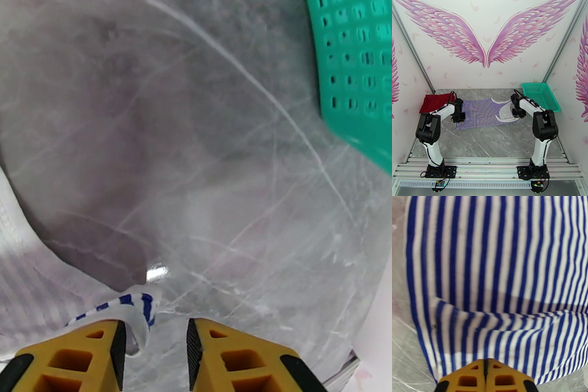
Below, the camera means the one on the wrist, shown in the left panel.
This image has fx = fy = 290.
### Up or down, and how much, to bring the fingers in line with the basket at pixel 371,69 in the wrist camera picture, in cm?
9.0 up

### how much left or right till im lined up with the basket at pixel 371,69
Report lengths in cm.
8.6 to the right

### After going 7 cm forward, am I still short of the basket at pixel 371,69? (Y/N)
N

